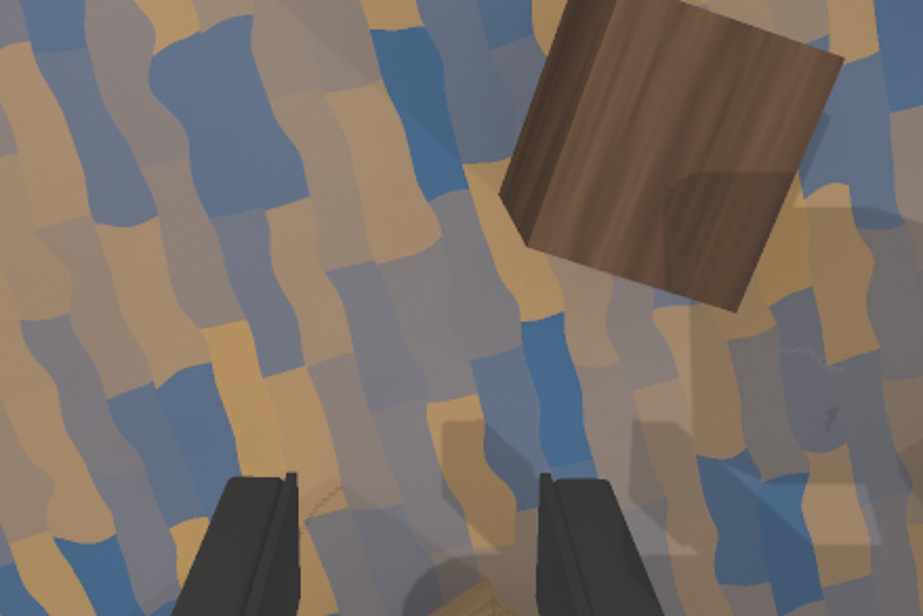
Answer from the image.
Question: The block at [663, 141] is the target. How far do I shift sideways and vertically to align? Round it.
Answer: 3 centimetres to the right, 4 centimetres up.

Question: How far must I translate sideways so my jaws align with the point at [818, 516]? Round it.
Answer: 8 centimetres to the right.

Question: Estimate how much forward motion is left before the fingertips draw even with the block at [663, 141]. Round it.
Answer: Roughly 3 centimetres.

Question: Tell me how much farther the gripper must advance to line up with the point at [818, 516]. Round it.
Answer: Roughly 6 centimetres.

